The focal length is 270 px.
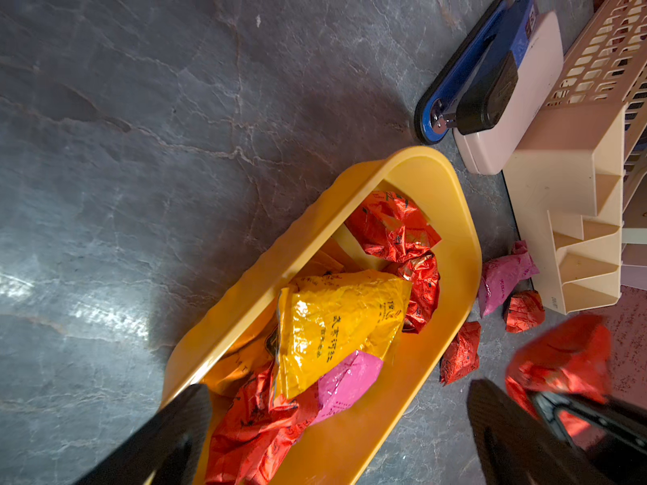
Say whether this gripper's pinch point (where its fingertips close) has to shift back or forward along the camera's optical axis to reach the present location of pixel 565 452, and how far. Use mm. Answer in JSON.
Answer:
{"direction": "back", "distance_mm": 35}

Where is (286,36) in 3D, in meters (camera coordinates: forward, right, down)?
(0.174, -0.023, -0.123)

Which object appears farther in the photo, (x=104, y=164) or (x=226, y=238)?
(x=226, y=238)

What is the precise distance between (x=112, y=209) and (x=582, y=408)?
0.28 meters

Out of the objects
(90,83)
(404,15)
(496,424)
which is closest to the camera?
(496,424)

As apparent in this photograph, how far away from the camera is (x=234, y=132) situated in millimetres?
172

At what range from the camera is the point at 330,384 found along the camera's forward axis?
19.9cm

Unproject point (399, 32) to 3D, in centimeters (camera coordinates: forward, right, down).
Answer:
(21.2, 6.1, -15.7)

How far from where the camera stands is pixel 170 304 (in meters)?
0.18

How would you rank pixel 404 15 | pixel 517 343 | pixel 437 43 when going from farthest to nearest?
pixel 517 343
pixel 437 43
pixel 404 15

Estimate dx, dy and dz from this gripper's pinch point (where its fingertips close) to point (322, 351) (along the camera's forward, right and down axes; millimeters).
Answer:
(49, -6, 4)

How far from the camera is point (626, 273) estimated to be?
38.3 cm

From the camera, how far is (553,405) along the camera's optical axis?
0.16 metres

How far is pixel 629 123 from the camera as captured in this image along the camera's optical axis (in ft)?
1.03

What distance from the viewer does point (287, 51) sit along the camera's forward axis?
0.18 meters

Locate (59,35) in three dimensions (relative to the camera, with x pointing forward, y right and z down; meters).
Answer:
(0.129, -0.118, -0.087)

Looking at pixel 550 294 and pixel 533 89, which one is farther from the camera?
pixel 550 294

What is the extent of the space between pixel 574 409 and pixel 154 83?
11.52 inches

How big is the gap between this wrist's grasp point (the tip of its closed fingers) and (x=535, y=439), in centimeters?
5.6

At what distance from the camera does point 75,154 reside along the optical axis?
0.14 meters

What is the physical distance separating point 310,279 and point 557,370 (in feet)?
0.48

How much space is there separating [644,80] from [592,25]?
0.321ft

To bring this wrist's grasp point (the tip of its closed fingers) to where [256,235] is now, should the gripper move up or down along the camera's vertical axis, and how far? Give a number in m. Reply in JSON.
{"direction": "up", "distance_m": 0.054}

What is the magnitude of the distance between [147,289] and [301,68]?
6.45 inches

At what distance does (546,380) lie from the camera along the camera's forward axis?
15.0cm

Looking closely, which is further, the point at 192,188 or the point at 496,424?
the point at 192,188

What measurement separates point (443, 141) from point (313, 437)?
0.28 meters
